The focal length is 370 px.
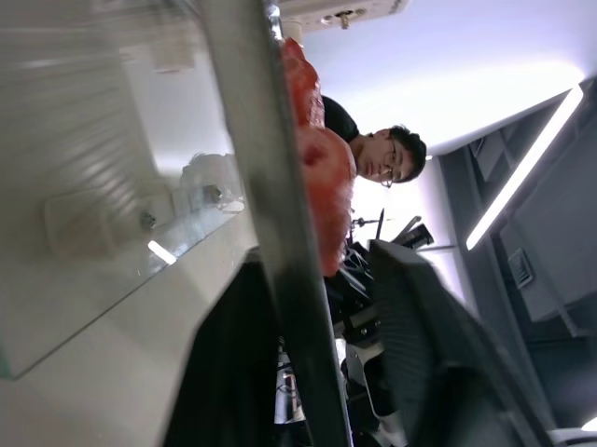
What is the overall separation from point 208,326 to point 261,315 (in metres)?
0.010

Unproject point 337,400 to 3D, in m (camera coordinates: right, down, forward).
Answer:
(0.008, 0.036, 0.075)

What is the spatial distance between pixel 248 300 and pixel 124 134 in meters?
0.125

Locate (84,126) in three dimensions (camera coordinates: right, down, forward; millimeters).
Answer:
(-80, -37, 137)

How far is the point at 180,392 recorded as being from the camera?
61 millimetres

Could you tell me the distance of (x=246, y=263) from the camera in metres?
0.080

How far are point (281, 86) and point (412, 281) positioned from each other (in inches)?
1.70

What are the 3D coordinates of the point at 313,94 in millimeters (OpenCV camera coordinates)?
(6, -47, 131)

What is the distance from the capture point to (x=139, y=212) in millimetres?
169

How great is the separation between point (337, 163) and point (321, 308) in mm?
51

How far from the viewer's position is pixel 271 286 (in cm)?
6.6

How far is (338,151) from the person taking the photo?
106 mm

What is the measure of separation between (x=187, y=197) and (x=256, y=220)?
164 mm

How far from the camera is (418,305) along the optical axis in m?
0.066

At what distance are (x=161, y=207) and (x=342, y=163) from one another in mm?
117

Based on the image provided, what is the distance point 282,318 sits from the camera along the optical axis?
0.222 ft

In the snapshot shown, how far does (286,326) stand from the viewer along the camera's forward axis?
0.223ft

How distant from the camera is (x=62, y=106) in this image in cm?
12.7
